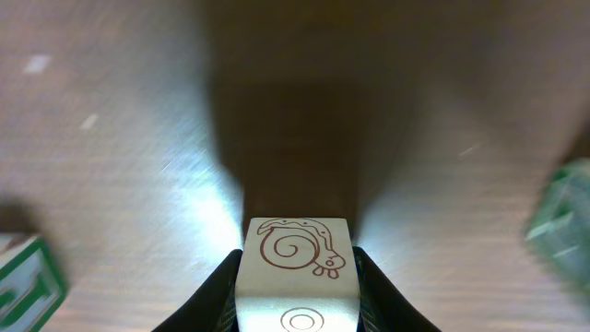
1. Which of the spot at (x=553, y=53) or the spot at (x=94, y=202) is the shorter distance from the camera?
The spot at (x=553, y=53).
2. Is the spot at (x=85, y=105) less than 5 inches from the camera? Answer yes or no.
Yes.
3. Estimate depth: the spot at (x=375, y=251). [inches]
3.9 inches.
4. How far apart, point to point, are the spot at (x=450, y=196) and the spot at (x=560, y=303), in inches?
2.7 inches.
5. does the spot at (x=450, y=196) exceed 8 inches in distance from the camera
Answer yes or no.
No.
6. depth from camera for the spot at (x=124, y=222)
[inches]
3.9 inches.
